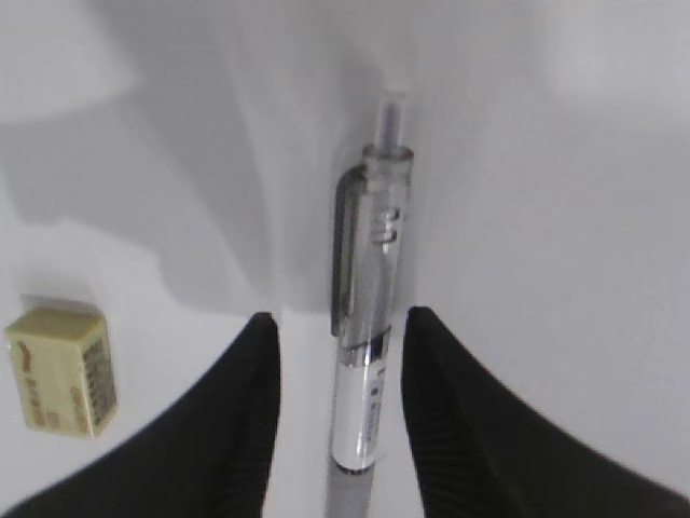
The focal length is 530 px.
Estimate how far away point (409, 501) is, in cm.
15.2
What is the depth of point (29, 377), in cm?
13.8
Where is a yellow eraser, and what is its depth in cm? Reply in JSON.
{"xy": [59, 370], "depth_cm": 13.6}
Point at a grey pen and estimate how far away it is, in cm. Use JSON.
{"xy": [363, 356], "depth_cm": 12.6}
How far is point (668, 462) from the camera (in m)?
0.133
